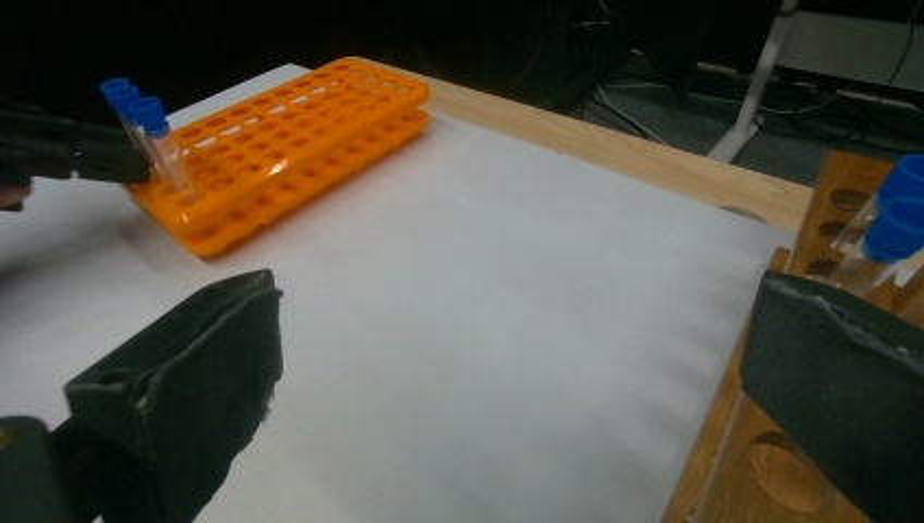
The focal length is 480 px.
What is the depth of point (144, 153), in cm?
30.7
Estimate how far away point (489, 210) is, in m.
0.367
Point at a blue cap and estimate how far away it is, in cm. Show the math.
Position in the image: (894, 238)
Edges: (893, 199), (893, 260)
Apparent span = 260 − 199 = 61 px
Actual span ≈ 2.0 cm
Depth = focal length × actual span / apparent span = 480 × 2.0 / 61 = 15.7 cm
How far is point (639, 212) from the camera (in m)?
0.354
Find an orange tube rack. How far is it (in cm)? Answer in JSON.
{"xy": [277, 147], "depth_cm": 36.2}
